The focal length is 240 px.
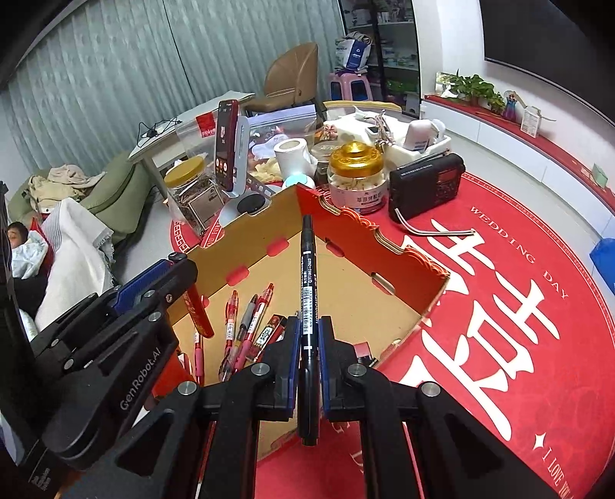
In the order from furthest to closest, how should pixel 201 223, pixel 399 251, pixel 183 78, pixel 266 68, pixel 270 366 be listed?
pixel 266 68
pixel 183 78
pixel 201 223
pixel 399 251
pixel 270 366

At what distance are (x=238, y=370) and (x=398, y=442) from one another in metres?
0.25

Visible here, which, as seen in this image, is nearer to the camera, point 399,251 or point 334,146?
point 399,251

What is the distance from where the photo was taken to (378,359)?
24.1cm

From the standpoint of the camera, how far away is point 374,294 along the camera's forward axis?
29.5 centimetres

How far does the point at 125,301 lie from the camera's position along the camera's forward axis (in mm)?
116

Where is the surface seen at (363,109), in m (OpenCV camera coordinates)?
(0.134, -0.382, 0.492)

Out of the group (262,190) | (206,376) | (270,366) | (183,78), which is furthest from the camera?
(183,78)

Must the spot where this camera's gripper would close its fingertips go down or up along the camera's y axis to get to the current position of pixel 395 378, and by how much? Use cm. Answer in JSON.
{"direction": "down", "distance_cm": 9.1}

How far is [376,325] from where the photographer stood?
10.54 inches

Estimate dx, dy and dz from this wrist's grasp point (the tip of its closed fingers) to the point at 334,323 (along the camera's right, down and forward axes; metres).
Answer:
(0.028, 0.037, 0.152)

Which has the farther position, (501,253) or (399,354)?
(501,253)

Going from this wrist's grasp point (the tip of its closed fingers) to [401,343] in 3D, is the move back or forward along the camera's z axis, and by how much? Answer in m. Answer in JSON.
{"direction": "forward", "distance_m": 0.049}

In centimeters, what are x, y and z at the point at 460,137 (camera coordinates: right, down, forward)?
(111.9, -93.4, 132.0)

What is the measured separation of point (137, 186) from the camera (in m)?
1.37

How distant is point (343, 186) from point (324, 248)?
10.6 cm

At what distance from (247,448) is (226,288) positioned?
32.2 centimetres

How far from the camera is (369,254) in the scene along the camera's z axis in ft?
0.93

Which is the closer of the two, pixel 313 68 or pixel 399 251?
pixel 399 251

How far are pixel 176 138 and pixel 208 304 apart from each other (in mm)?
1115

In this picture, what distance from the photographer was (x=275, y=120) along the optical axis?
44.4 centimetres

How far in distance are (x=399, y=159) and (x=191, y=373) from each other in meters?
0.45

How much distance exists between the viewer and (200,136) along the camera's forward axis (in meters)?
0.48

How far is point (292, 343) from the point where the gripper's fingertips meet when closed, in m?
0.04

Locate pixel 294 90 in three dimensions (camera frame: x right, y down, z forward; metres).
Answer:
(-0.108, -1.182, 1.312)

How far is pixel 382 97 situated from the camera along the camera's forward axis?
70.15 inches

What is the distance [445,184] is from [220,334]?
0.43 m
